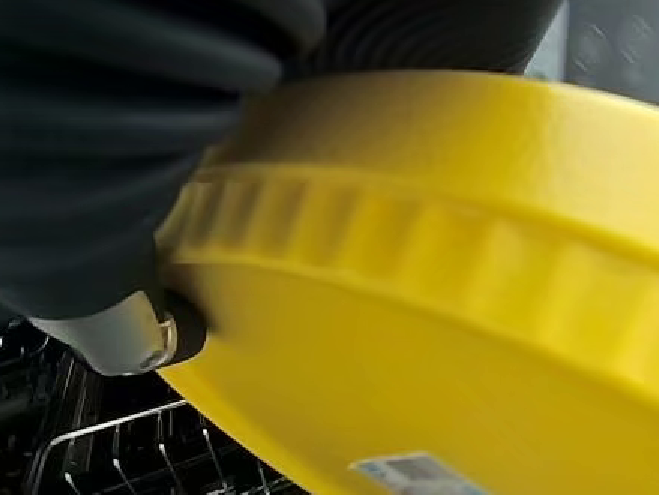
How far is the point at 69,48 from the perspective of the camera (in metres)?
0.051

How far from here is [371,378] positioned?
0.119 metres

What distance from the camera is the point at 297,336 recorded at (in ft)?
0.386

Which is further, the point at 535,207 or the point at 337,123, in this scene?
the point at 337,123

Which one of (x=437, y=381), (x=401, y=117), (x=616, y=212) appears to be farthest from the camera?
(x=437, y=381)

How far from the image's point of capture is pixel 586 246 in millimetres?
59

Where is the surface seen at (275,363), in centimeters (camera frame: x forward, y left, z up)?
(13.7, 1.6, -3.5)

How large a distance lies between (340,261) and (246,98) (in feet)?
0.098

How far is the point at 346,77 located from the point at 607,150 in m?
0.041

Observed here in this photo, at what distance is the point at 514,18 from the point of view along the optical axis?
78 millimetres

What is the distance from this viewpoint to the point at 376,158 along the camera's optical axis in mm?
80

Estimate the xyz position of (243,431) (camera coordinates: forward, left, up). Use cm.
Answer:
(18.3, 3.4, -7.3)

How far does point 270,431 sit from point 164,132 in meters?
0.147

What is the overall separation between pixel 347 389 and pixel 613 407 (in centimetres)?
7.0

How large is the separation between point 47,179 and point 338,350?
0.074 meters

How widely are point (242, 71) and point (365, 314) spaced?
0.051 meters

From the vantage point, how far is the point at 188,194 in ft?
0.303

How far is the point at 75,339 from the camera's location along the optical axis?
0.289 feet

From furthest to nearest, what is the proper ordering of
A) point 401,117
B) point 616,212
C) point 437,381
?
point 437,381, point 401,117, point 616,212

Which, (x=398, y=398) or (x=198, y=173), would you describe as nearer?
(x=198, y=173)

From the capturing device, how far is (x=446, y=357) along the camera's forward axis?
93 mm

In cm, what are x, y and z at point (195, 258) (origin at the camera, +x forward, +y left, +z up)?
(9.1, 2.6, -0.2)

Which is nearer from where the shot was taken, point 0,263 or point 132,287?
point 0,263
